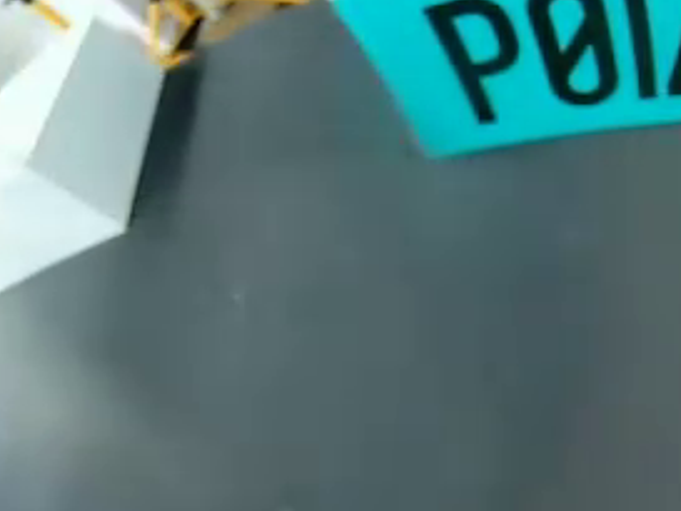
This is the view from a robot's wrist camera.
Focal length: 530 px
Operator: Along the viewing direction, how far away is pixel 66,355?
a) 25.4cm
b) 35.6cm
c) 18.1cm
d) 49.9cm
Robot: d)
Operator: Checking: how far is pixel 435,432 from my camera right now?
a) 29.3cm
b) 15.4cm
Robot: a)
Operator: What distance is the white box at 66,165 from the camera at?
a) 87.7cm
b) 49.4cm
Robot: b)
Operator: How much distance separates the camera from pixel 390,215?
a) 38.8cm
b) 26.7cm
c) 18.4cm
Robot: a)
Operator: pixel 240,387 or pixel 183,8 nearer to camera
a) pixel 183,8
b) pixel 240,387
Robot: b)
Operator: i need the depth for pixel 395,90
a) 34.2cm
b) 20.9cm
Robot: a)
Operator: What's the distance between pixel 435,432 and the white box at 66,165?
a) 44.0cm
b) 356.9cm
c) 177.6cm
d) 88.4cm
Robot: a)
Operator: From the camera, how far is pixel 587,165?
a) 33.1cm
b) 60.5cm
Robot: a)
